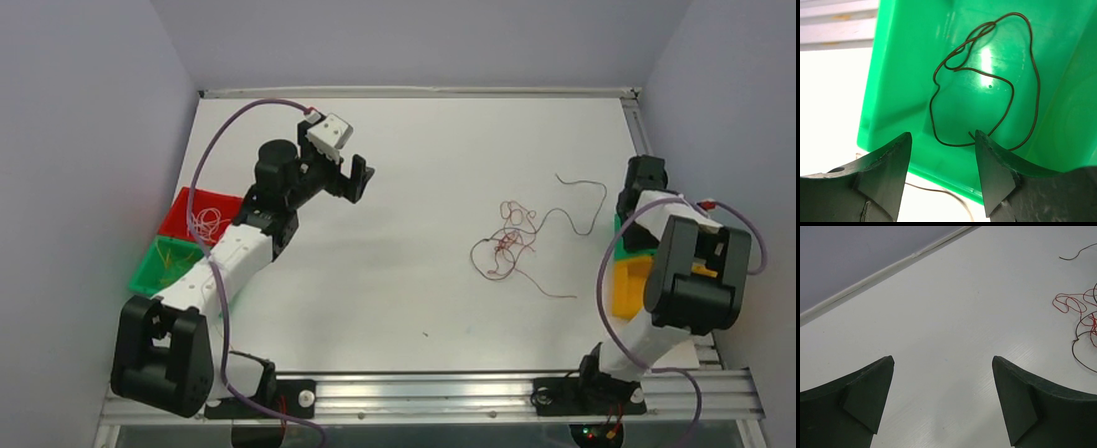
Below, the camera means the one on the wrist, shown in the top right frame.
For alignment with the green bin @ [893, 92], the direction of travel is left.
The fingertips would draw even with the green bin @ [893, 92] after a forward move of 1.9 cm.
